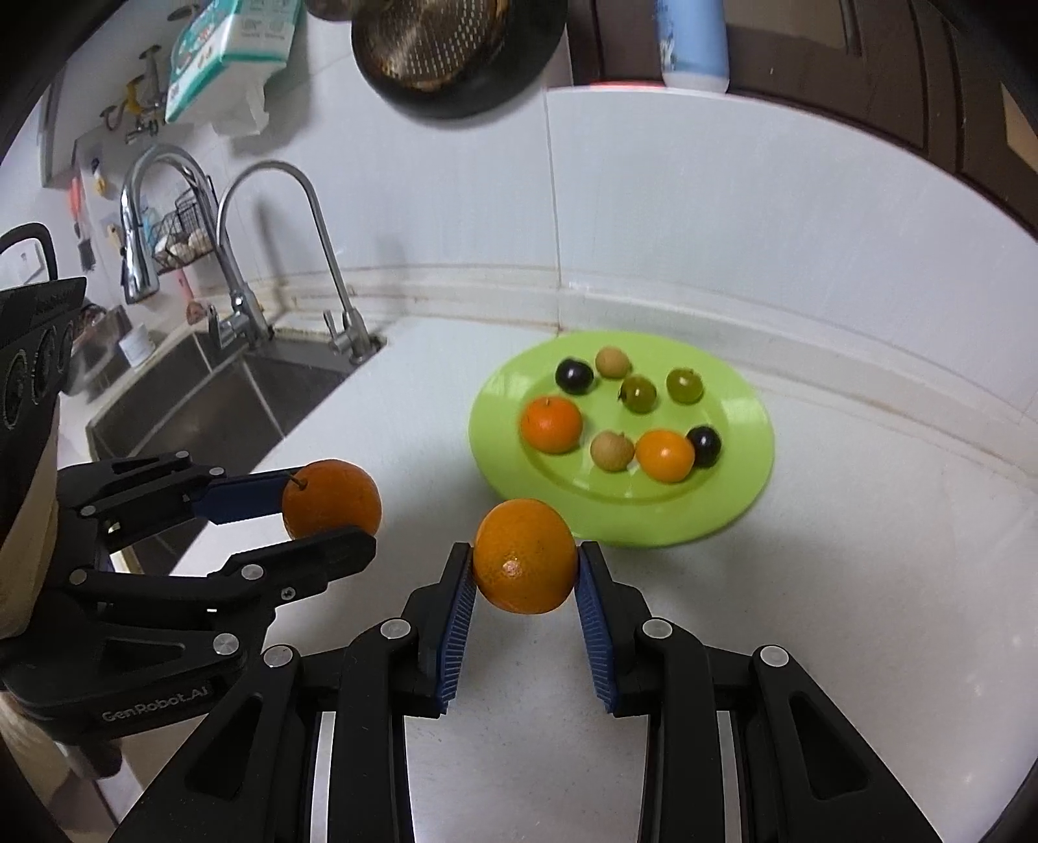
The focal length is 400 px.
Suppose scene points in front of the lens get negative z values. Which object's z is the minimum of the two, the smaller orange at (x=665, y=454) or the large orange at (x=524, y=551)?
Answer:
The smaller orange.
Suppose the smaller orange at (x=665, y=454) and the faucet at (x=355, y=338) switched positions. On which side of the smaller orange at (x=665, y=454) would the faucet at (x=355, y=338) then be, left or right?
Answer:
Right.
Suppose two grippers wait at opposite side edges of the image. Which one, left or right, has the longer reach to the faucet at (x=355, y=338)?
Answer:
Right.
